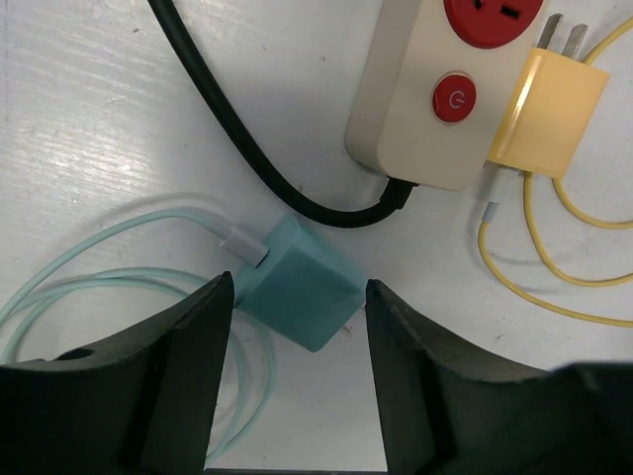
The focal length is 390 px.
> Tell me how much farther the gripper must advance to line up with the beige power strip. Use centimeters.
3.7 cm more.
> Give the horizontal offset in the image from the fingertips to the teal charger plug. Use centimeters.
Around 0.2 cm right.
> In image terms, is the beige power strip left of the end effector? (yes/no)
no
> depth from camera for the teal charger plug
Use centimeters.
Approximately 14.6 cm.
